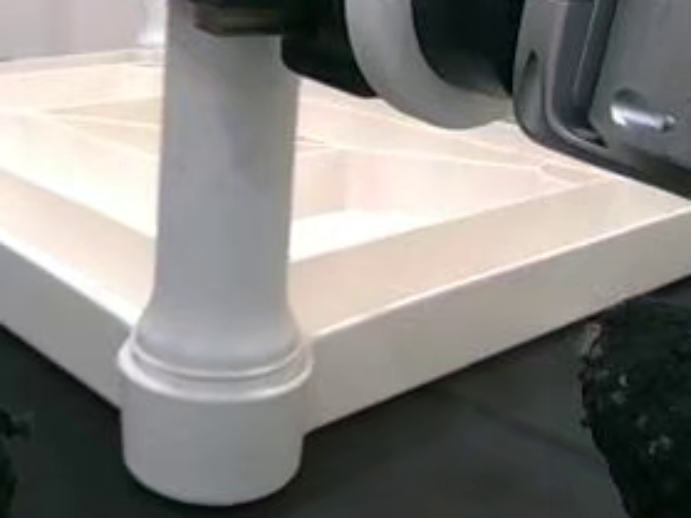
### depth of the spot at column 33, row 387
A) 29.2 cm
B) 17.8 cm
C) 6.6 cm
D) 10.8 cm
A

### How far away does the spot at column 385, row 360 sit from the point where this was shot?
A) 9.4 cm
B) 29.5 cm
C) 16.7 cm
D) 52.2 cm
B

### Is the spot at column 43, row 271 further back in the scene than the spot at column 672, row 345?
A) No
B) Yes
B

### what is distance of the spot at column 258, row 447 to the camera
A) 24.1 cm
B) 7.3 cm
C) 4.0 cm
D) 13.3 cm
A

